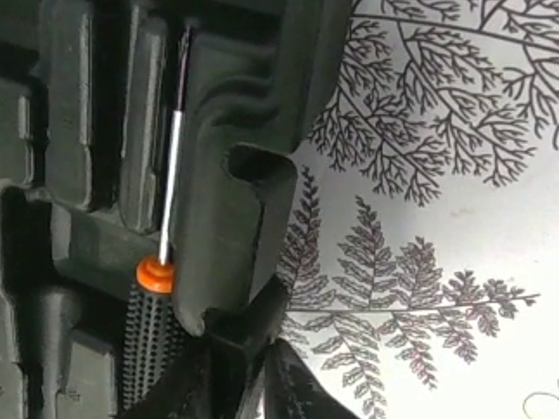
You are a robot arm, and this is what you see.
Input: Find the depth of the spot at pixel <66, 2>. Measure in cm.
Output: about 12.6 cm
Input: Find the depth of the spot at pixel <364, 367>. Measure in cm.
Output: about 15.8 cm
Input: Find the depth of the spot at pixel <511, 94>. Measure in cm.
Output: about 12.4 cm
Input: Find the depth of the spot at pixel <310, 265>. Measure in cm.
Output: about 15.3 cm
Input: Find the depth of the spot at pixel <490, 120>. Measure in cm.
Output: about 12.7 cm
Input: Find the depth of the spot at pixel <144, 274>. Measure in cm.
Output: about 13.9 cm
